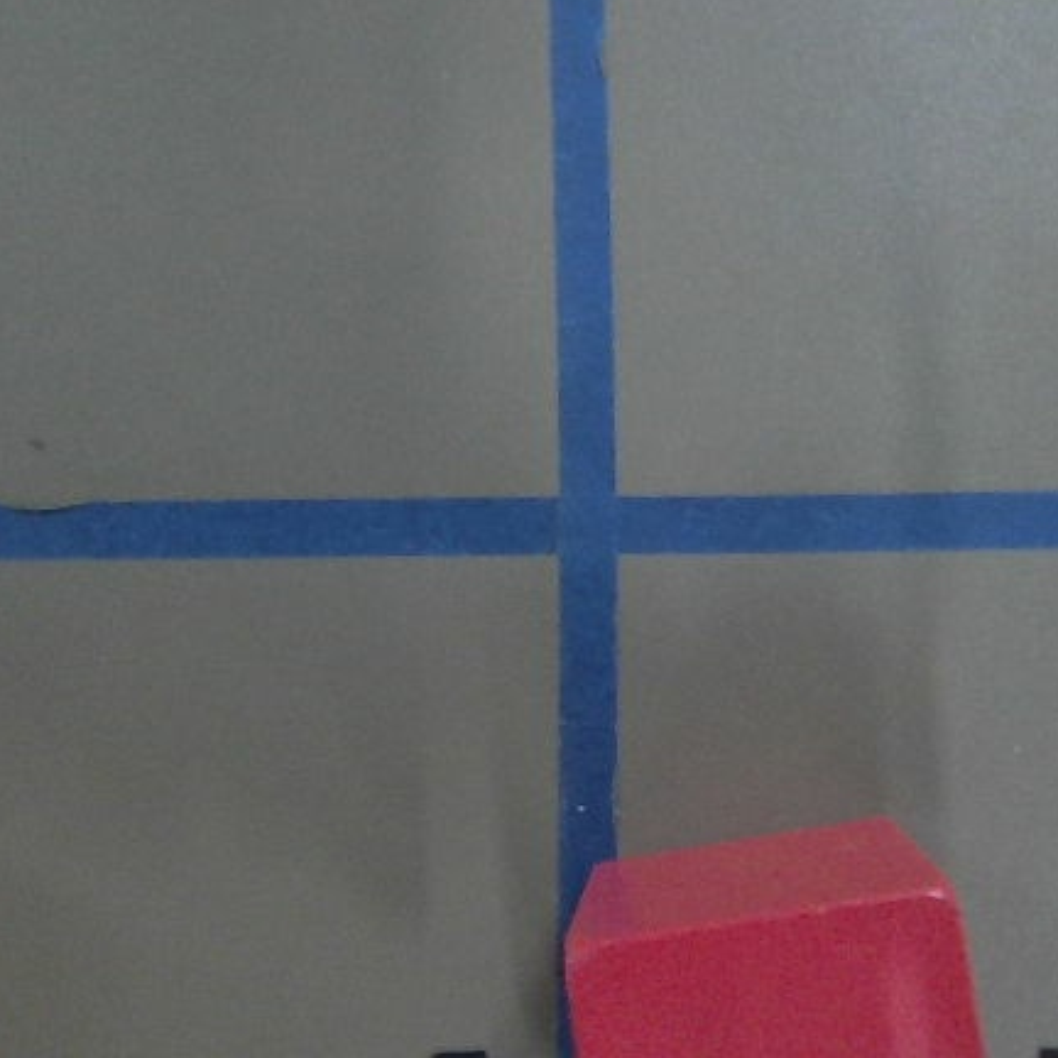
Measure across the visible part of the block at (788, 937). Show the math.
Actual span ≈ 5.1 cm
Endpoints: (569, 937), (963, 937)
Span in pixels = 963 − 569 = 394 px
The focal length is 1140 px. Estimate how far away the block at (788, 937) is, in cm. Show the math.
Depth = focal length × actual span ÷ span in pixels = 1140 × 5.1 ÷ 394 = 14.8 cm
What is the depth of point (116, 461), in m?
0.199
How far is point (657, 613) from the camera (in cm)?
19.6
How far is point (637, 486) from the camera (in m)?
0.198
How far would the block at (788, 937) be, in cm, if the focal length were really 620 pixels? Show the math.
Depth = focal length × actual span ÷ span in pixels = 620 × 5.1 ÷ 394 = 8.0 cm
